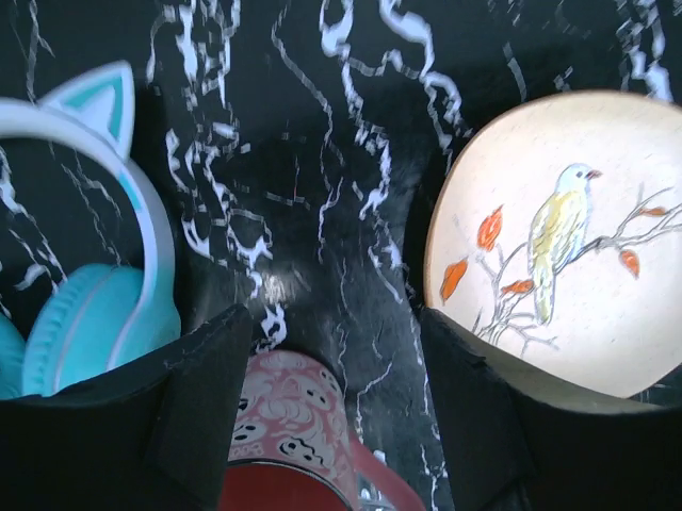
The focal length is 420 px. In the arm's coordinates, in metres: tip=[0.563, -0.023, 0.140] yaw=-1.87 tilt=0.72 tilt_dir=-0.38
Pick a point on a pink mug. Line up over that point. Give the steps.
Pink mug: at (286, 427)
Going straight down, the gripper lands at: (326, 260)
Error right in the picture ≈ -0.021 m
Error up in the picture ≈ -0.063 m
Picture right, in the arm's axes = (cos(yaw), sin(yaw)) = (cos(-1.87), sin(-1.87)) = (-0.295, -0.956)
Picture up, in the arm's axes = (-sin(yaw), cos(yaw)) = (0.956, -0.295)
Move = error right · picture right + error up · picture up = -0.021 · (-0.295, -0.956) + (-0.063) · (0.956, -0.295) = (-0.054, 0.039) m
Target = tip + move = (0.563, -0.023) + (-0.054, 0.039) = (0.509, 0.016) m
Length of the move = √((-0.054)² + 0.039²) = 0.067 m
Lined up already (within 0.02 m)? 0.067 ≥ 0.02, so no
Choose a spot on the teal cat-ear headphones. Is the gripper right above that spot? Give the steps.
Teal cat-ear headphones: at (86, 309)
Going straight down, the gripper lands at: (326, 260)
Error right in the picture ≈ -0.121 m
Error up in the picture ≈ -0.014 m
Picture right, in the arm's axes = (cos(yaw), sin(yaw)) = (cos(-1.87), sin(-1.87)) = (-0.295, -0.956)
Picture up, in the arm's axes = (-sin(yaw), cos(yaw)) = (0.956, -0.295)
Move = error right · picture right + error up · picture up = -0.121 · (-0.295, -0.956) + (-0.014) · (0.956, -0.295) = (0.022, 0.120) m
Target = tip + move = (0.563, -0.023) + (0.022, 0.120) = (0.585, 0.097) m
Length of the move = √(0.022² + 0.120²) = 0.122 m
Lined up (within 0.02 m)? 0.122 ≥ 0.02, so no
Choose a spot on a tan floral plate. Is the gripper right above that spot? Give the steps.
Tan floral plate: at (565, 257)
Going straight down, the gripper lands at: (326, 260)
Error right in the picture ≈ 0.156 m
Error up in the picture ≈ 0.004 m
Picture right, in the arm's axes = (cos(yaw), sin(yaw)) = (cos(-1.87), sin(-1.87)) = (-0.295, -0.956)
Picture up, in the arm's axes = (-sin(yaw), cos(yaw)) = (0.956, -0.295)
Move = error right · picture right + error up · picture up = 0.156 · (-0.295, -0.956) + 0.004 · (0.956, -0.295) = (-0.042, -0.150) m
Target = tip + move = (0.563, -0.023) + (-0.042, -0.150) = (0.521, -0.173) m
Length of the move = √((-0.042)² + (-0.150)²) = 0.156 m
Lined up (within 0.02 m)? 0.156 ≥ 0.02, so no
